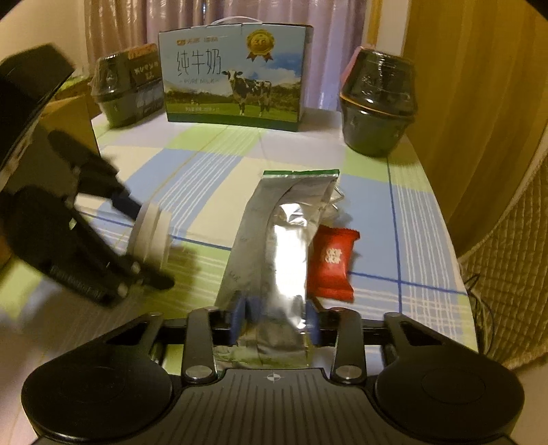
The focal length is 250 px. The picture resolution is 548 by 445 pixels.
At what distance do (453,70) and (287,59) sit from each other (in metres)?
0.398

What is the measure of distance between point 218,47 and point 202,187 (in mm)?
261

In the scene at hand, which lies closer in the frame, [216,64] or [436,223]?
[436,223]

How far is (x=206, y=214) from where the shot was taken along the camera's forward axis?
10.98 inches

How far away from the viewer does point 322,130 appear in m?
0.451

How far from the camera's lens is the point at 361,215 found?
0.944ft

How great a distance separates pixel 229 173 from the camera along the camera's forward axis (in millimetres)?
335

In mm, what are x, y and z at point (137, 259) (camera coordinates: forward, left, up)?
(151, 89, -15)

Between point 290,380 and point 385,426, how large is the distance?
0.084 feet

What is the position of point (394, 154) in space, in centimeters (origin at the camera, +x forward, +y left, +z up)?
(40.7, -21.7, 14.8)

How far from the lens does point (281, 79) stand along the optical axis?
0.368 metres

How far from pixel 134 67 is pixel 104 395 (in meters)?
0.581

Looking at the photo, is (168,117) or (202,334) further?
(168,117)

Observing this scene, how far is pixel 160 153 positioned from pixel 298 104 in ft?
0.807

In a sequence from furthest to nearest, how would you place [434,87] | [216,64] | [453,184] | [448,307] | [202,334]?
[453,184] > [434,87] > [216,64] > [448,307] > [202,334]

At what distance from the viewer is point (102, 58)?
35.1cm

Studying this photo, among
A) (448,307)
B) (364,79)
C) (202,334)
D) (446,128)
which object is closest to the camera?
(202,334)

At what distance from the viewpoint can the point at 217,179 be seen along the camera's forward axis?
32.6 cm

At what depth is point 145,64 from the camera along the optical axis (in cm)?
41.6

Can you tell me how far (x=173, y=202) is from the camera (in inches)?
11.46

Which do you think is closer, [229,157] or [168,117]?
[229,157]

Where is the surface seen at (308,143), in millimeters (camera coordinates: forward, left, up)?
(409, -60, 157)

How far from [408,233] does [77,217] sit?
1.020 feet
